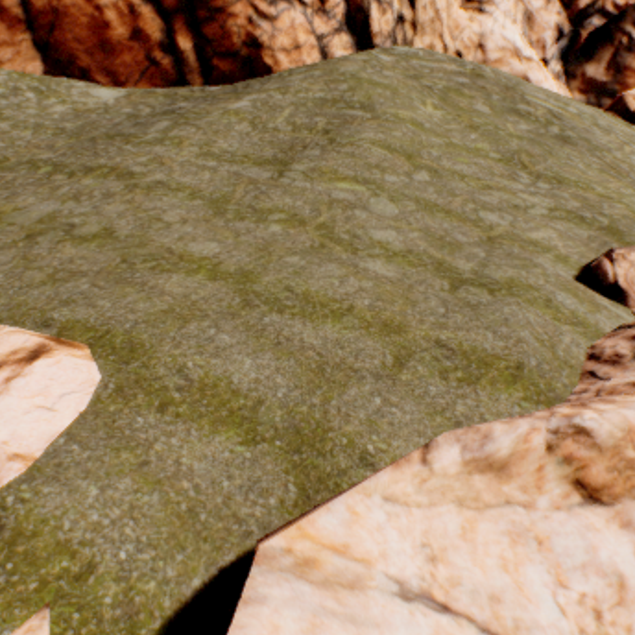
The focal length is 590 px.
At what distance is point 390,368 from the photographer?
935 cm

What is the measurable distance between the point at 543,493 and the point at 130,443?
501 centimetres

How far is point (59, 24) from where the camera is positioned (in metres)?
25.8

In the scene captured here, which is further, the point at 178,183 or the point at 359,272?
the point at 178,183

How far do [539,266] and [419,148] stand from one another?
7768 millimetres

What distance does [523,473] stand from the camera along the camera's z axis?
712 centimetres

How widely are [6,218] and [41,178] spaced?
3.05 meters

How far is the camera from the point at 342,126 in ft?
67.0

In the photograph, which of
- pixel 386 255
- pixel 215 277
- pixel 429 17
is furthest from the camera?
pixel 429 17

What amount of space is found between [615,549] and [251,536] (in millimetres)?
3966

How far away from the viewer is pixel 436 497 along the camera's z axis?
6.62 meters

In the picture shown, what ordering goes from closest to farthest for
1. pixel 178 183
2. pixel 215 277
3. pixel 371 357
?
pixel 371 357, pixel 215 277, pixel 178 183

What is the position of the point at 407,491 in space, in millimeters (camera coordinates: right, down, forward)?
(977, 1876, 6583)

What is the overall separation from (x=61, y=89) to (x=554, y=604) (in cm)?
2754

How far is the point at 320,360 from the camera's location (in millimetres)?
9333

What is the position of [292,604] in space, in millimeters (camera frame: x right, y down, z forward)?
(-203, 2328, 5002)

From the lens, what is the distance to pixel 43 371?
8376 millimetres

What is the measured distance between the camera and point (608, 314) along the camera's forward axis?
12.4 metres

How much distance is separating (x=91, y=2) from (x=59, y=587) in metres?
27.2

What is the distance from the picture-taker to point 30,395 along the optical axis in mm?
7953

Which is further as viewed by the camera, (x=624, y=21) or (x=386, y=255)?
(x=624, y=21)

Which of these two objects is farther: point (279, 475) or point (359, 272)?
point (359, 272)

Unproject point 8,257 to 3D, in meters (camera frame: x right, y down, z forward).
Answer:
(-6.58, -1.31, 12.47)
